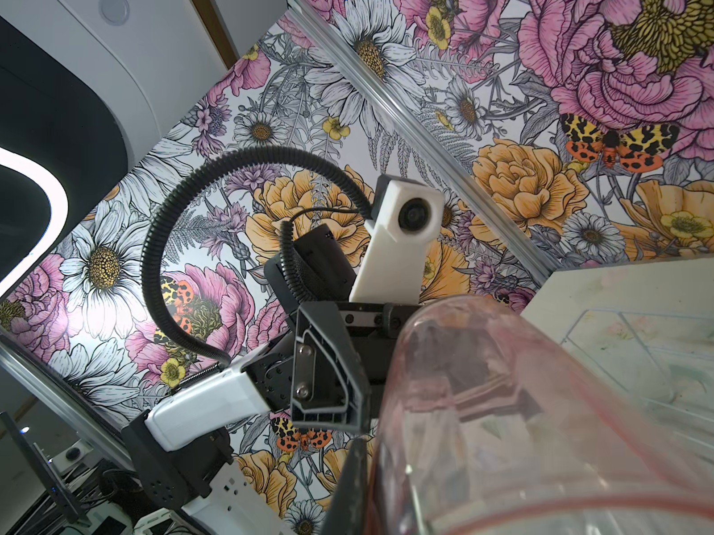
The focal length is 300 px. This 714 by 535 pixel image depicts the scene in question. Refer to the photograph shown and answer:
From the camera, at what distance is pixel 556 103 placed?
0.476 metres

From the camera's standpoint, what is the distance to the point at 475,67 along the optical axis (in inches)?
21.66

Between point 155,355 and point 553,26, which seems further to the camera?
point 155,355

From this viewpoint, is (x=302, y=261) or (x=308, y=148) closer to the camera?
(x=302, y=261)

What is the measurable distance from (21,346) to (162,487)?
2.194ft

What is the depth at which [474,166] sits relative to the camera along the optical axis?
2.451ft

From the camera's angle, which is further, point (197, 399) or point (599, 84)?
point (599, 84)

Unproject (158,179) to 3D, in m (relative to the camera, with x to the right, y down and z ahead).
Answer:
(-0.483, -0.200, 0.778)

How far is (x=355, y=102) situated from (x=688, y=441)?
2.821 ft

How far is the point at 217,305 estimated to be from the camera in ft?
2.509

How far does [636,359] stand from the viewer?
1.299ft

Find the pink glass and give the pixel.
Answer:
(534, 417)

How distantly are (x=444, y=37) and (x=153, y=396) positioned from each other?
3.165 ft

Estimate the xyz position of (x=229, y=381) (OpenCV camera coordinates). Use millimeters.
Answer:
(-127, 108, 306)

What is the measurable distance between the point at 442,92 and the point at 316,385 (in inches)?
26.60

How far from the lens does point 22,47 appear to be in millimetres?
1478

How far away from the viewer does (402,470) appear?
5.8cm

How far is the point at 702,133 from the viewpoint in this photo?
35.4 cm

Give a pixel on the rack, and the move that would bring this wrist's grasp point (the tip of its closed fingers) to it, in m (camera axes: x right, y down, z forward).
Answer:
(697, 333), offset (0.432, 0.023, 0.263)
